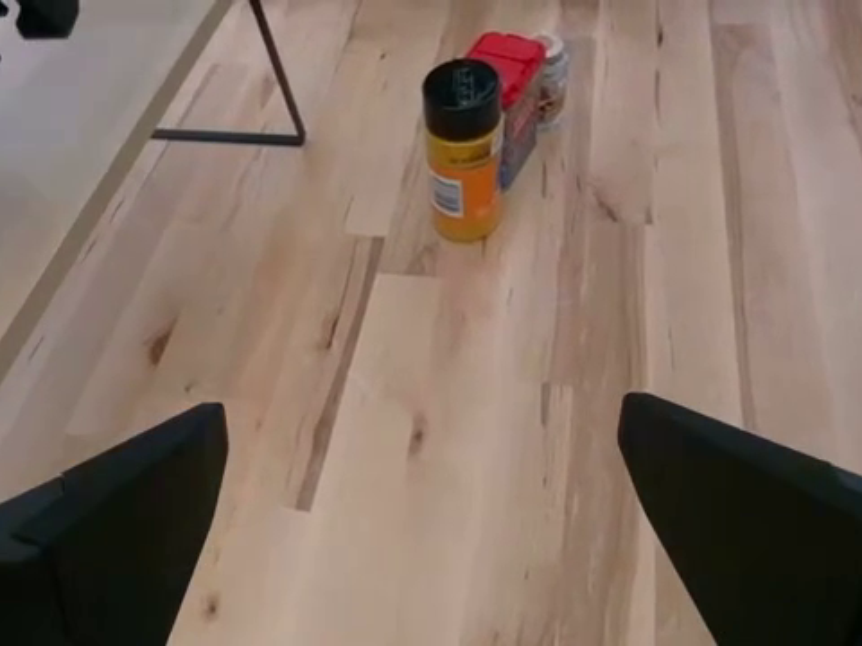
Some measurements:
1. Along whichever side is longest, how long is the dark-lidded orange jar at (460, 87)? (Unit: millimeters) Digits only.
114
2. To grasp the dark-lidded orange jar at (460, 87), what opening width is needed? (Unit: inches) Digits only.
1.6
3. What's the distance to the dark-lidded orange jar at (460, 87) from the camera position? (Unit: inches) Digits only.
12.6
